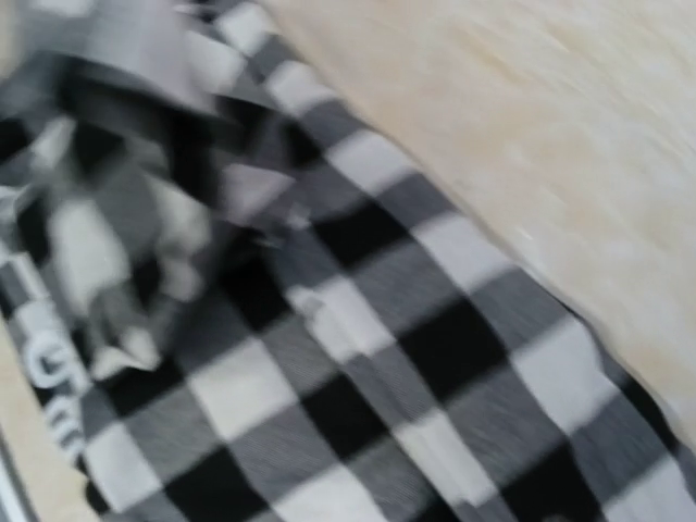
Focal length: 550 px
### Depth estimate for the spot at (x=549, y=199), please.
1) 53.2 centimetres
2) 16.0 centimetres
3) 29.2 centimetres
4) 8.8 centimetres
3) 29.2 centimetres

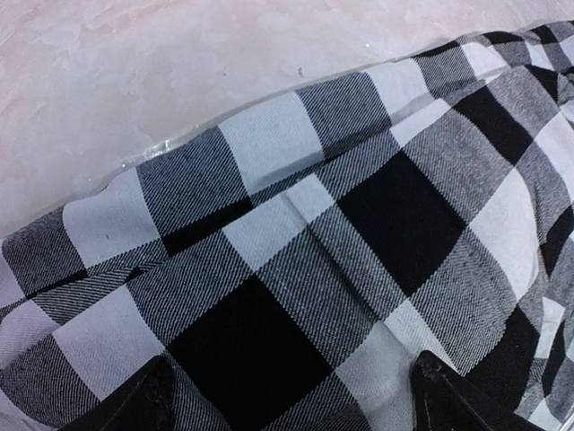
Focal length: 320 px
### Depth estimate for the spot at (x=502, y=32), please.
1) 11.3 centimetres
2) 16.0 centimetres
2) 16.0 centimetres

